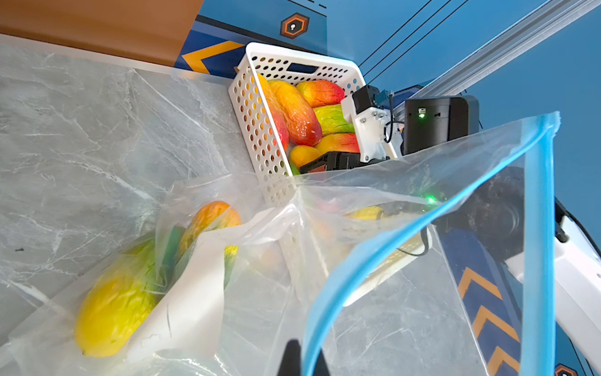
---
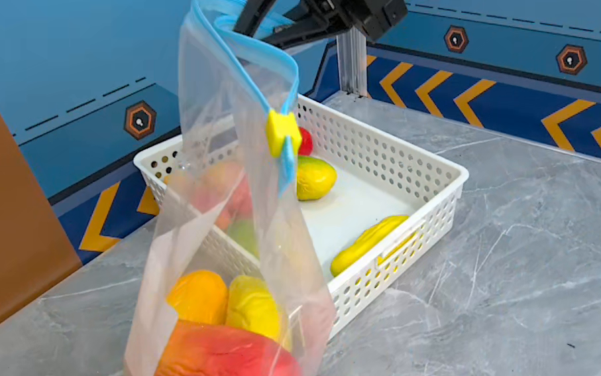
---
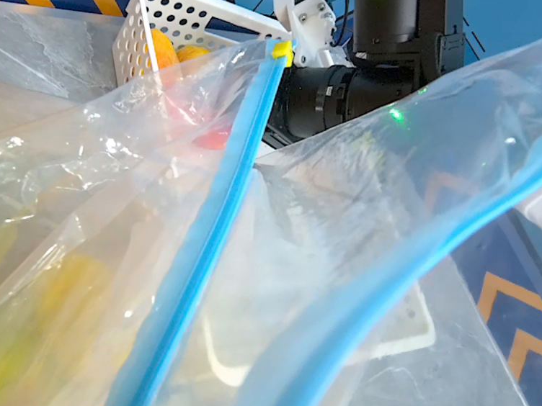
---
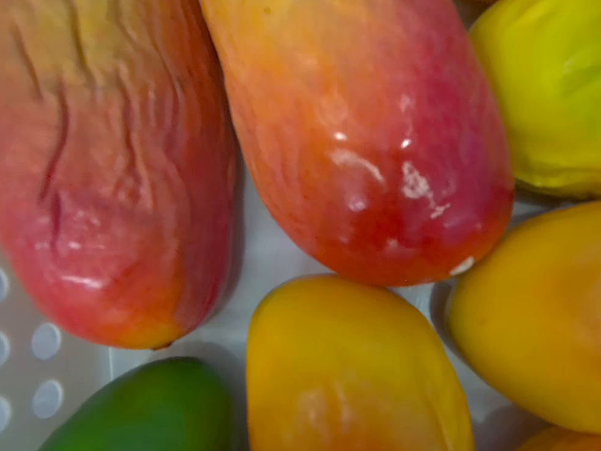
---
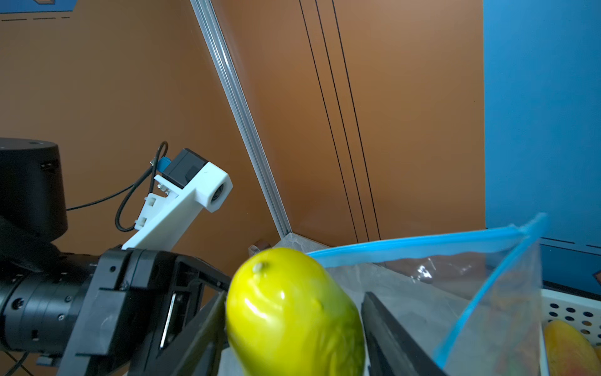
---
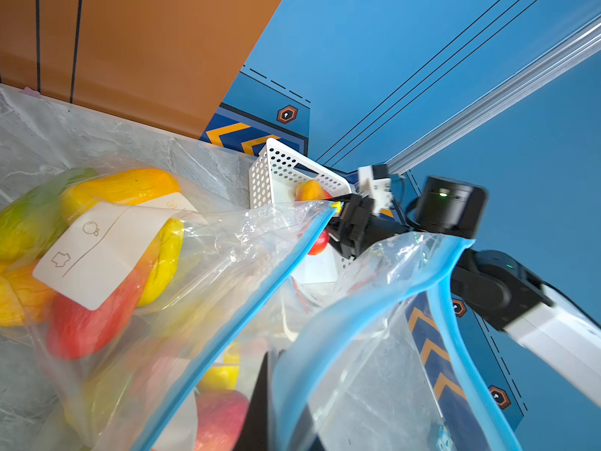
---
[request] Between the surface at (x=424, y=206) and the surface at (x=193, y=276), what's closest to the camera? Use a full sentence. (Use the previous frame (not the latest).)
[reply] Depth-wise, of the surface at (x=424, y=206) and the surface at (x=193, y=276), the nearer is the surface at (x=193, y=276).
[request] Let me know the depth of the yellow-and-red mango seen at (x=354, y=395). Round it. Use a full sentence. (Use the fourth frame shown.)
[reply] The z-distance from the camera to the yellow-and-red mango seen at (x=354, y=395) is 3 inches.
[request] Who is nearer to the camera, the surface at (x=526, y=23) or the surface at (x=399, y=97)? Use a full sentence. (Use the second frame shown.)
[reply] Checking the surface at (x=526, y=23) against the surface at (x=399, y=97), the one with less depth is the surface at (x=526, y=23).
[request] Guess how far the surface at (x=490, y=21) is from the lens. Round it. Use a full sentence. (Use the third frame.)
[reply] The camera sees the surface at (x=490, y=21) at a depth of 29 inches.
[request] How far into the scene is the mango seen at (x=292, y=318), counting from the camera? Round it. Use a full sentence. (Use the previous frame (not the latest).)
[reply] The mango seen at (x=292, y=318) lies at roughly 3 inches from the camera.
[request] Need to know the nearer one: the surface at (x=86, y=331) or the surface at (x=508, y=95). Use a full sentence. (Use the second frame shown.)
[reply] When the surface at (x=86, y=331) and the surface at (x=508, y=95) are compared by distance to the camera, the closer is the surface at (x=86, y=331).
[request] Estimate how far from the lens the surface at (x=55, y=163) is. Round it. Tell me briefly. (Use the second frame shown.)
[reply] The surface at (x=55, y=163) is at a depth of 22 inches.
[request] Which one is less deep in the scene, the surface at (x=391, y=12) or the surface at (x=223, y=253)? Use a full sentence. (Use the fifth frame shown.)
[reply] Of the two, the surface at (x=391, y=12) and the surface at (x=223, y=253), the one nearest the camera is the surface at (x=391, y=12).
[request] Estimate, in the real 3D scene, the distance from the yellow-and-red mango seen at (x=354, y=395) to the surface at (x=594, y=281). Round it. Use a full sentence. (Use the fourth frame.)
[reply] distance from the yellow-and-red mango seen at (x=354, y=395) to the surface at (x=594, y=281) is roughly 2 inches
